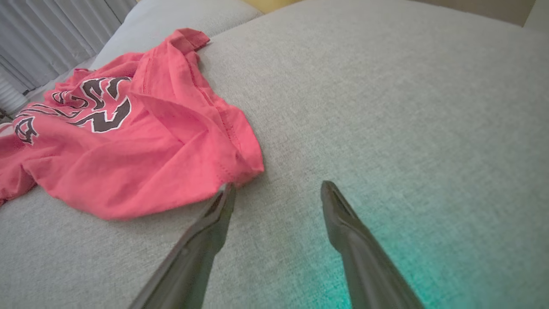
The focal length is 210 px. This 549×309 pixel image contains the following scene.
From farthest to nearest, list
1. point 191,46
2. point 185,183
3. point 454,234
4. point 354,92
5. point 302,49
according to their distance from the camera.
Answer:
point 191,46, point 302,49, point 354,92, point 185,183, point 454,234

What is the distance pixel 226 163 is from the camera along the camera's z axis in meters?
0.11

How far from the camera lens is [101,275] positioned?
113 mm

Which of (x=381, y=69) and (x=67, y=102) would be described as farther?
(x=67, y=102)

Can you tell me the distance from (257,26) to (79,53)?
374.8 cm

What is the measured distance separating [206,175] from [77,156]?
132 mm

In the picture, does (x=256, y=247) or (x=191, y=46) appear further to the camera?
(x=191, y=46)

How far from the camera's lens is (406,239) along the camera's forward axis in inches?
3.61

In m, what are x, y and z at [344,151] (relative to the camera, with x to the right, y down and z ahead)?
(0.041, -0.012, 0.126)

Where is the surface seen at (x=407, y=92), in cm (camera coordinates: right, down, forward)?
(8.9, -5.4, 14.1)

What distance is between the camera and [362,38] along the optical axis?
0.641 feet

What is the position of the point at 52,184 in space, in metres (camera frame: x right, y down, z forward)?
(-0.166, 0.009, 0.151)

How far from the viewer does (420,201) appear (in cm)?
10.0

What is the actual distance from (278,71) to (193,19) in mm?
501

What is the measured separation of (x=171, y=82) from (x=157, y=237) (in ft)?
0.43

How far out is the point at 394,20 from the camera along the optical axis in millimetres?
208

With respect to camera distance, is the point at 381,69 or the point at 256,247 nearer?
the point at 256,247

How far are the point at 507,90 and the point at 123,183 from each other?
0.810 feet

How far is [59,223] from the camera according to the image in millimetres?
140

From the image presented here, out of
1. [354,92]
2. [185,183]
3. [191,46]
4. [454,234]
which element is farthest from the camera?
[191,46]

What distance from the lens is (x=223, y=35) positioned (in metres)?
0.32

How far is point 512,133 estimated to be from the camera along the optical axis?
10.7 cm

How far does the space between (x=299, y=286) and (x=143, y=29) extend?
80.2 centimetres
